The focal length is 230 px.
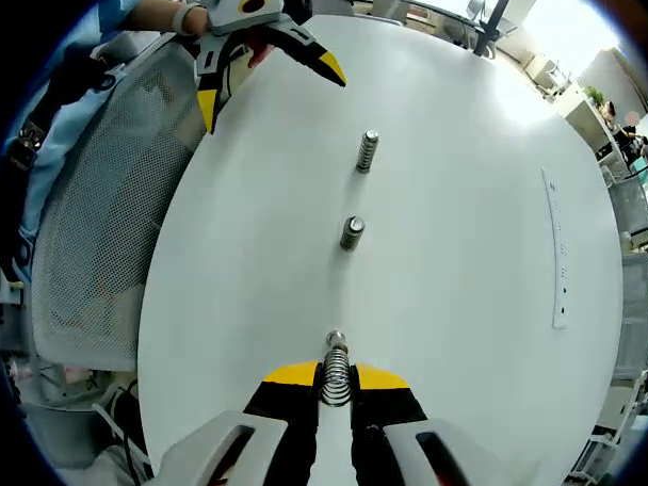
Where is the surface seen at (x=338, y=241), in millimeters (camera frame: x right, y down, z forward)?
(14, -2, 223)

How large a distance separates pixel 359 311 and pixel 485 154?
0.298 meters

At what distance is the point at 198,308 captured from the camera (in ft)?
0.667

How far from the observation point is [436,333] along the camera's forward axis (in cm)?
19.8

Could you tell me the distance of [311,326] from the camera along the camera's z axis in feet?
0.660

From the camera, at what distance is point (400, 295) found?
20.9cm

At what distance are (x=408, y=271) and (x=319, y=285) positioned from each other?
0.297ft

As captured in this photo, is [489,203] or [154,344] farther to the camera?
[489,203]

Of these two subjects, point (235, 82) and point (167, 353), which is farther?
point (235, 82)

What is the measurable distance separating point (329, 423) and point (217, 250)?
0.698ft

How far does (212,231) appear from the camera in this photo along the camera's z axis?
22.4cm

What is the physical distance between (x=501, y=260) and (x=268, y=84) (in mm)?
419

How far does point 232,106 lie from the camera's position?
276mm

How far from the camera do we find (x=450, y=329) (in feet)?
0.652

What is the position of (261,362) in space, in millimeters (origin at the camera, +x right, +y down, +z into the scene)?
(-61, 115, 191)

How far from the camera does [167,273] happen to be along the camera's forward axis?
8.34 inches

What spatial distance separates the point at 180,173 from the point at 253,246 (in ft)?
0.602

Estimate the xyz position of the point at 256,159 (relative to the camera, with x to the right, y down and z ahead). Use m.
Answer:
(-0.080, -0.100, 0.248)

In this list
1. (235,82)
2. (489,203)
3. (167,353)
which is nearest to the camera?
(167,353)

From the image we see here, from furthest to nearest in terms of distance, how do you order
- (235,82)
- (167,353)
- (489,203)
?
(235,82)
(489,203)
(167,353)

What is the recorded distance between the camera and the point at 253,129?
26.1cm

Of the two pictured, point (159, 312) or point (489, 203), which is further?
point (489, 203)

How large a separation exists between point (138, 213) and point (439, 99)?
0.486m
